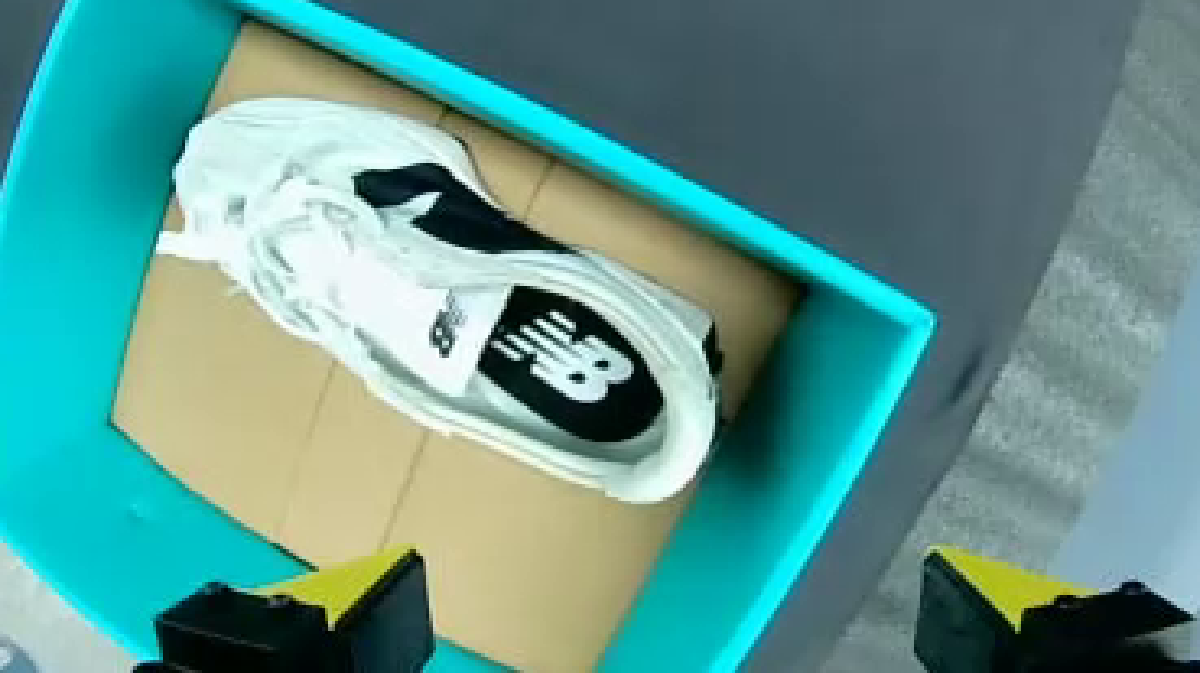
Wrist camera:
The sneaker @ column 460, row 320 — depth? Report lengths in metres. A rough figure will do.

~0.25 metres

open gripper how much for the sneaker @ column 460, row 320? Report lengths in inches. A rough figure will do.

~3 inches

